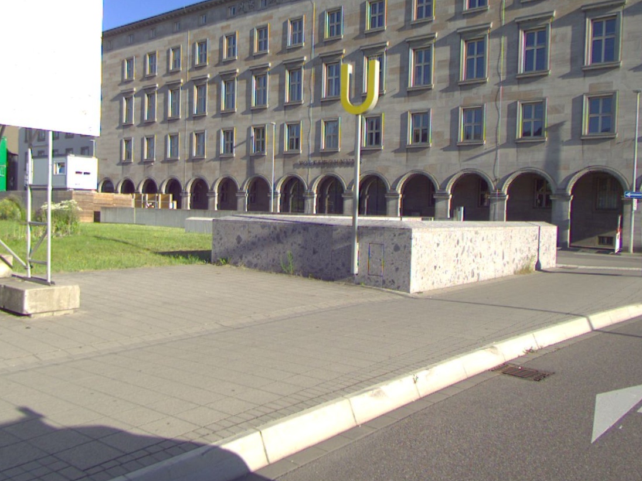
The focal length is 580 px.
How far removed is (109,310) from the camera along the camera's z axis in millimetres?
7400

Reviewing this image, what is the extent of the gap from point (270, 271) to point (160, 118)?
47.0 metres

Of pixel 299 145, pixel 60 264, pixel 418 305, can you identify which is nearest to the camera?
pixel 418 305

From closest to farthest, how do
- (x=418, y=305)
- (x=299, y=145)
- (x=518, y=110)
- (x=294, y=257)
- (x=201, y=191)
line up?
1. (x=418, y=305)
2. (x=294, y=257)
3. (x=518, y=110)
4. (x=299, y=145)
5. (x=201, y=191)

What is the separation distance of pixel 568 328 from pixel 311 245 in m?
5.62

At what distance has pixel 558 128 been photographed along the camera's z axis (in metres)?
36.9

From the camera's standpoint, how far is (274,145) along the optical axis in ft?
157

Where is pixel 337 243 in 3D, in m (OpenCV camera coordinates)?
(0.31, 0.05, 12.43)

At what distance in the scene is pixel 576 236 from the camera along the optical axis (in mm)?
39849

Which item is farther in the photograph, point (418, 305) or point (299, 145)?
point (299, 145)

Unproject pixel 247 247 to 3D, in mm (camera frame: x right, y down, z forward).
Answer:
(-1772, 160, 13754)

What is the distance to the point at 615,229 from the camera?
38.8 m

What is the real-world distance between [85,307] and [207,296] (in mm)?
2128

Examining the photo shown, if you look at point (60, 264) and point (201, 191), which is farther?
point (201, 191)

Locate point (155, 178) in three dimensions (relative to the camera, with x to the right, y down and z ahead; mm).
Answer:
(-16479, -5877, 56244)

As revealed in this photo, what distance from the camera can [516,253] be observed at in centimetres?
1708

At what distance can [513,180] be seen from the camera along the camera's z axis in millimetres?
38746

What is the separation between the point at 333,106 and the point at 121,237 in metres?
29.5

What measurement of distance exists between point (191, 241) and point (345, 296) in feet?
33.3

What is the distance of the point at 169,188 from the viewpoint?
197ft

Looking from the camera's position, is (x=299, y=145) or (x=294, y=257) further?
(x=299, y=145)

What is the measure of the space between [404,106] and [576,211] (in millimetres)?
12690

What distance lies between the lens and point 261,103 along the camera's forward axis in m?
48.7
